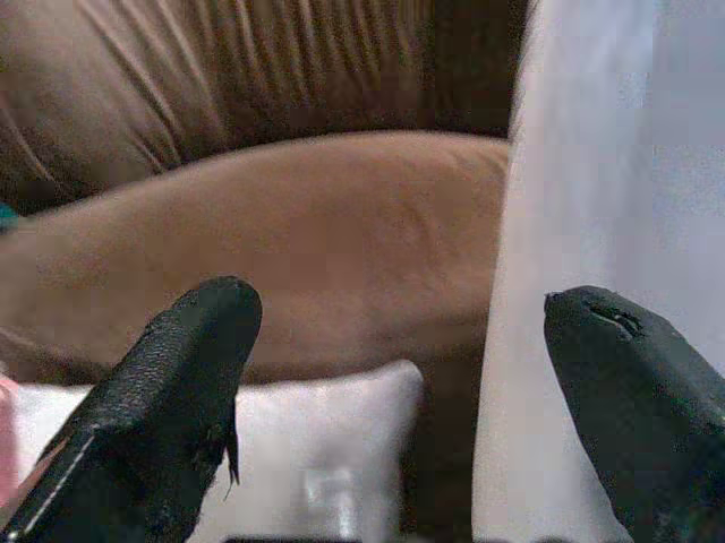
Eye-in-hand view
In the depth comparison of point (327, 266) and point (363, 55), the closer one is point (327, 266).
From where the picture was taken, point (357, 277) is about 32 centimeters away.
The distance separating point (357, 277) and point (230, 49) is roughly 54 centimeters.
The estimated depth of point (313, 235) from the camera is 36 centimeters.
The camera sees point (23, 177) at a depth of 53 centimeters.
In camera coordinates, point (184, 210) has a depth of 40 centimeters.
The camera depth at point (230, 49) is 70 centimeters.
A straight line from point (23, 177) to point (184, 210) would be 28 centimeters long.
